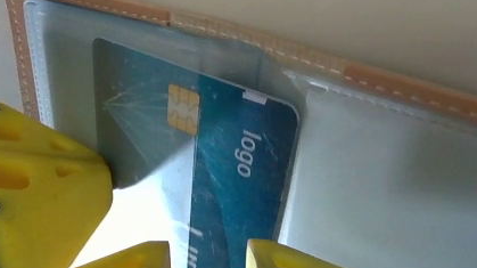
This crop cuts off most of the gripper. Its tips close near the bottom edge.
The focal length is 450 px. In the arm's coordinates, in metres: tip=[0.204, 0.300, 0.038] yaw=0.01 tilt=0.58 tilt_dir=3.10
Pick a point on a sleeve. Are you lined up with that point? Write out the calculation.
Sleeve: pixel (239, 160)
Spot straight below the gripper: (255, 211)
Error right in the image ≈ -0.005 m
Error up in the image ≈ 0.012 m
Image right, in the arm's axes = (cos(yaw), sin(yaw)) = (cos(0.01), sin(0.01)) = (1.000, 0.010)
Image up, in the arm's axes = (-sin(yaw), cos(yaw)) = (-0.010, 1.000)
Move = error right × image right + error up × image up = -0.005 × (1.000, 0.010) + 0.012 × (-0.010, 1.000) = (-0.005, 0.012) m
Target = tip + move = (0.204, 0.300) + (-0.005, 0.012) = (0.199, 0.312) m
Distance to move = √((-0.005)² + 0.012²) = 0.013 m
Lined up (within 0.02 m)? 0.013 < 0.02, so yes
